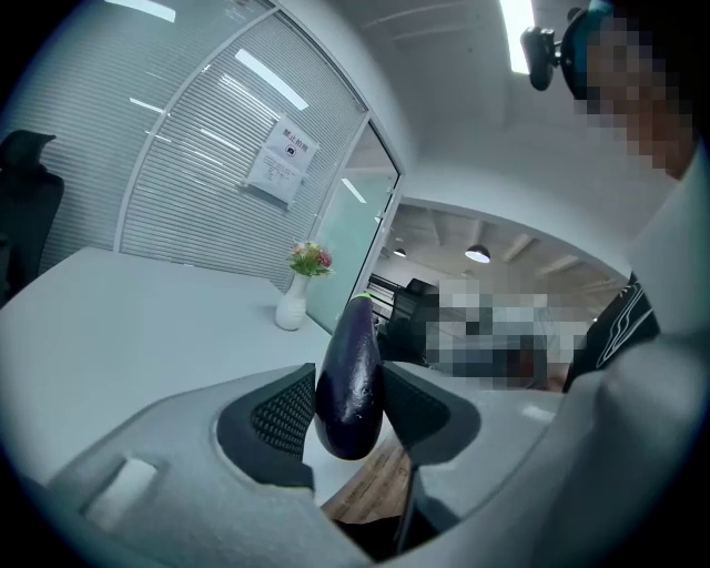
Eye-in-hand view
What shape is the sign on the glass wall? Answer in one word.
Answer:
Rectangular
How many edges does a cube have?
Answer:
A cube has twelve edges.
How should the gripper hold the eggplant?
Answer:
Gently but firmly, without bruising it.
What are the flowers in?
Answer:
The flowers are in a white vase.
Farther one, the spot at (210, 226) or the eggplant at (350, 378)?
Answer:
spot at (210, 226)
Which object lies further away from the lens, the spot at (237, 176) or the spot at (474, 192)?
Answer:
spot at (474, 192)
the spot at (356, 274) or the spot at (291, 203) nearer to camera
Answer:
spot at (291, 203)
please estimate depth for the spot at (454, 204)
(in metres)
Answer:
1.74
